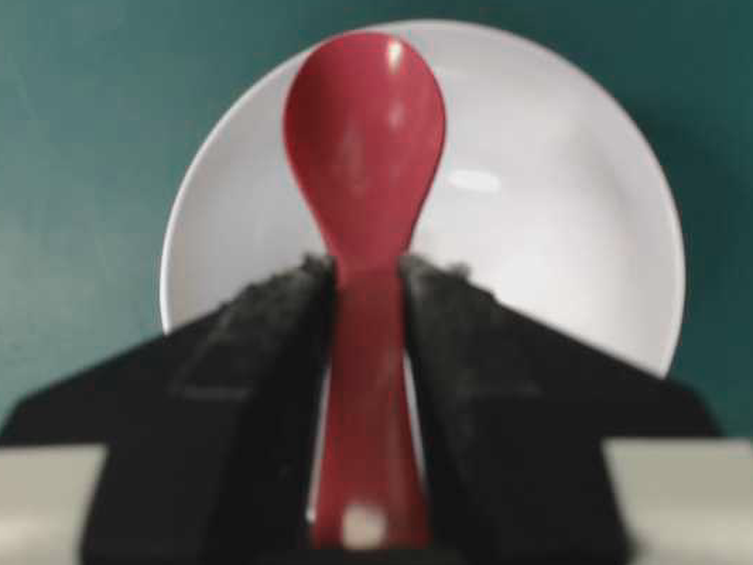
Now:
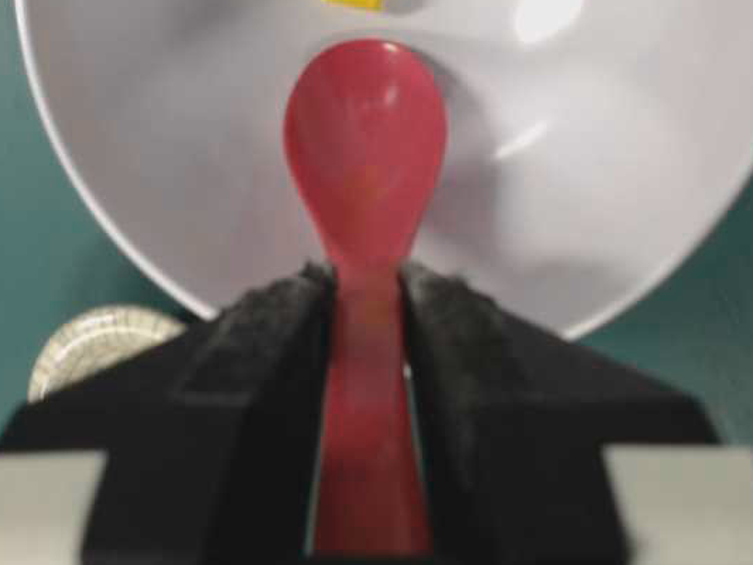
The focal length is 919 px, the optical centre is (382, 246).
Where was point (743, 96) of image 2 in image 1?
[654, 345]
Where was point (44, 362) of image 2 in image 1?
out of view
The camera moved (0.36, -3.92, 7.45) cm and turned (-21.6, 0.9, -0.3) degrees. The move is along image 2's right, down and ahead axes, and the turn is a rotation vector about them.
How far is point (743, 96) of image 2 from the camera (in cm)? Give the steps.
In image 1: (654, 345)
Lens distortion: small
Corrected for the turn = (654, 345) rotated by (21.6, -0.9, 0.3) degrees = (647, -6)
Parallax in y = -6 - 96 = -102 px
Pixels from centre = -6 - 246 = -252 px
Depth = (focal length * move down - pixels from centre * move ahead) / parallax = (919 * (-3.92) - (-252) * 7.45) / (-102) = (-3602.48 - (-1877.4)) / (-102) = -1725.08 / (-102) = 16.9 cm
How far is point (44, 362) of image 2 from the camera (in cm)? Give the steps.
In image 1: out of view, so can't triangulate
Depth ≈ 24.9 cm
